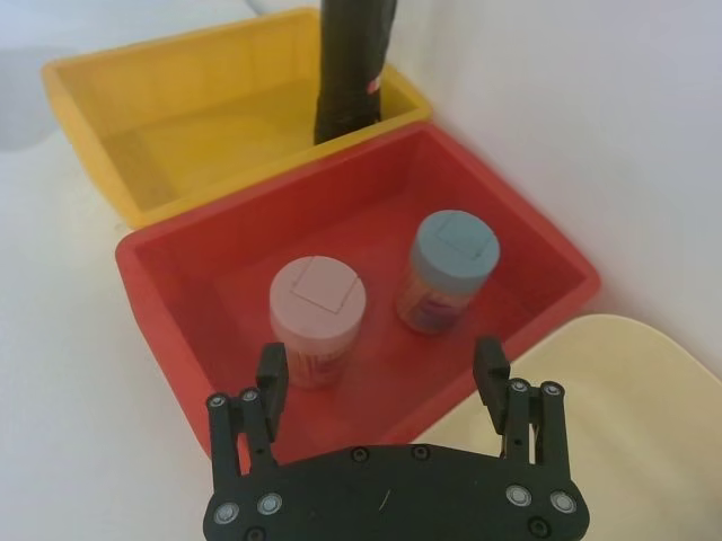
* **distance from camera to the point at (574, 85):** 25.3 centimetres
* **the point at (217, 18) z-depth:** 48.6 centimetres
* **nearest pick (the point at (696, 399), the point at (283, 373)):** the point at (283, 373)
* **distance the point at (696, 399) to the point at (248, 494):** 25.2 centimetres
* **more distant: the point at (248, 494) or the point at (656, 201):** the point at (656, 201)
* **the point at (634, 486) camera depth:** 26.9 centimetres
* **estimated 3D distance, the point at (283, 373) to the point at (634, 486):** 24.2 centimetres
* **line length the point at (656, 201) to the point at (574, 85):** 8.0 centimetres
